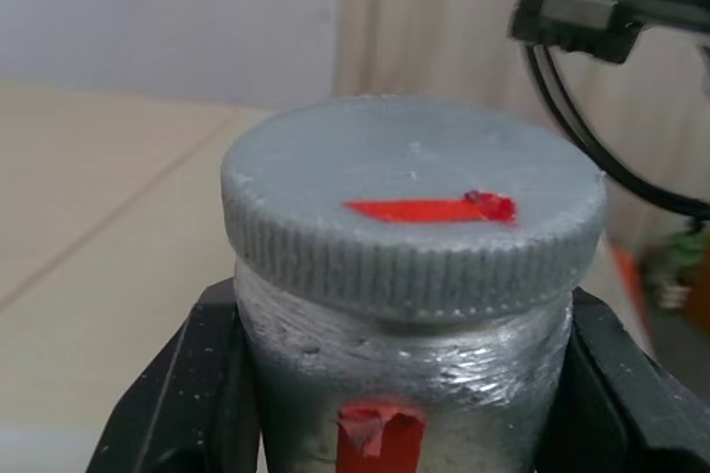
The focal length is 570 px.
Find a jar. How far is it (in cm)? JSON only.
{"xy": [406, 317], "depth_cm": 5.7}
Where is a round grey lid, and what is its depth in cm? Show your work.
Pixel: (293, 171)
Edges: (223, 199), (602, 218)
Span in the image = √((602 - 223)² + (218 - 199)²) = 379 px
Actual span ≈ 4.2 cm
Distance = focal length · actual span / span in the image = 570 · 4.2 / 379 = 6.3 cm
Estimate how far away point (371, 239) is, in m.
0.055
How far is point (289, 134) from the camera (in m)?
0.076
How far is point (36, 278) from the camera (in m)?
0.343
